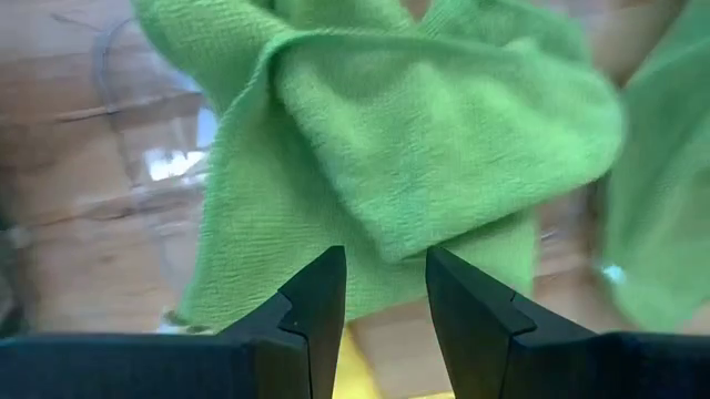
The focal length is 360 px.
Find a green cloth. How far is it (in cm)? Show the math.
Position in the image: (407, 126)
Endpoints: (211, 161), (622, 128)
Span in the image = √((622 - 211)² + (161 - 128)²) = 412 px
True span ≈ 15.1 cm
Depth = focal length · true span / span in the image = 360 · 15.1 / 412 = 13.2 cm
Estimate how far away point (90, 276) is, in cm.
19.2
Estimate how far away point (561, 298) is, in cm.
20.7
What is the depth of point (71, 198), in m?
0.181
